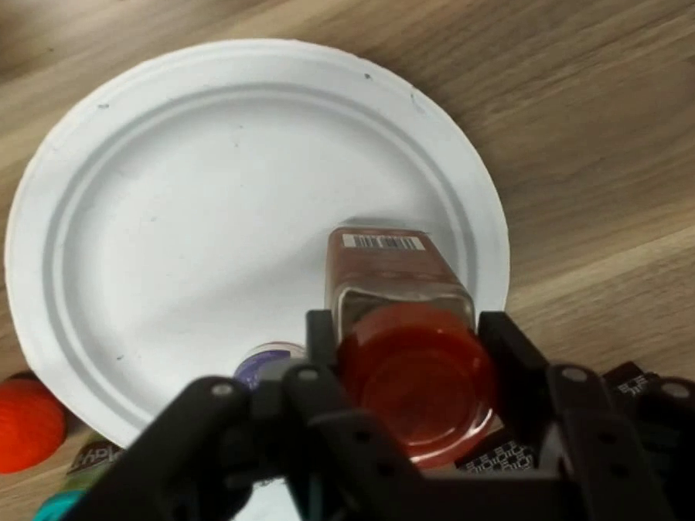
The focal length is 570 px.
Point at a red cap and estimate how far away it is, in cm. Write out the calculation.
Location: (417, 374)
Edges: (366, 316), (482, 437)
Size in pixels = sqrt((482 - 366)^2 + (437 - 316)^2) = 168 px
True size: about 4.3 cm
Depth = focal length * true size / size in pixels = 570 * 4.3 / 168 = 14.6 cm
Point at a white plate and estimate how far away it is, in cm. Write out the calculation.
Location: (259, 140)
Edges: (9, 299), (463, 134)
Size in pixels = sqrt((463 - 9)^2 + (299 - 134)^2) = 483 px
True size: about 20.0 cm
Depth = focal length * true size / size in pixels = 570 * 20.0 / 483 = 23.6 cm
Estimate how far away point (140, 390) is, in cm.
28.2
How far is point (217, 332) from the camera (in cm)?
27.6
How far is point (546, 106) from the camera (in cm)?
23.6
